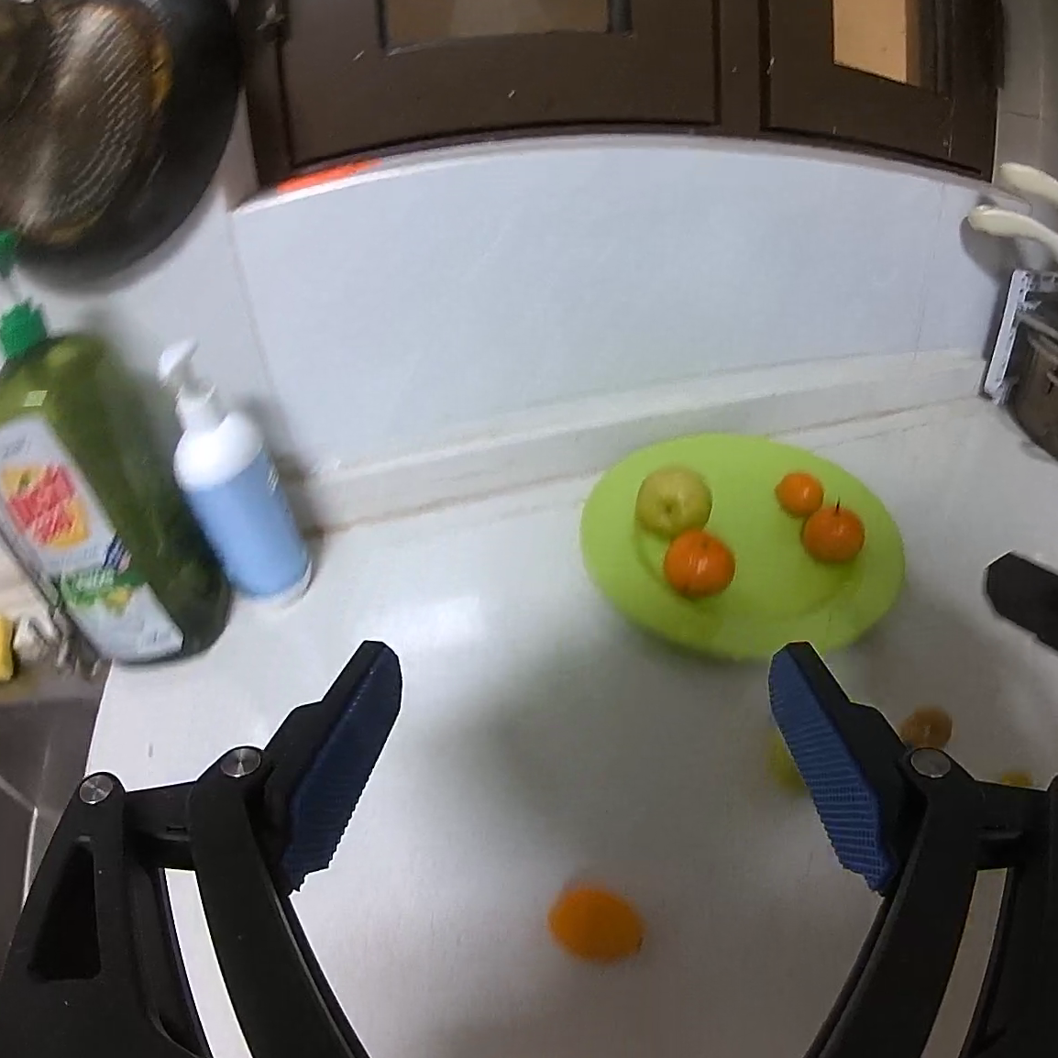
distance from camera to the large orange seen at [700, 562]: 32.3 cm
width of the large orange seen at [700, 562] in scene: 4.3 cm
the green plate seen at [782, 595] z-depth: 33.7 cm
